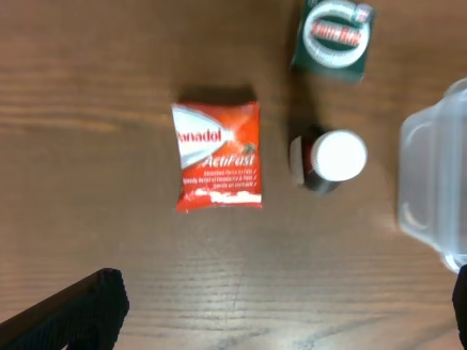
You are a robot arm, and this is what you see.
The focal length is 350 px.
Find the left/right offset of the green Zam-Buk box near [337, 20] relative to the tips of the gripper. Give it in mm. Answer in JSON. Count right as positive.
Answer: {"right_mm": 46}
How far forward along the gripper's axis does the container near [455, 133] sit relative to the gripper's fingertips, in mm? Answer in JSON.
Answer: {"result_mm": 140}
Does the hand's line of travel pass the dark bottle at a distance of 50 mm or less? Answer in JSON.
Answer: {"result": true}
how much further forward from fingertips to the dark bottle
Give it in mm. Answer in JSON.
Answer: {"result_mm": 113}
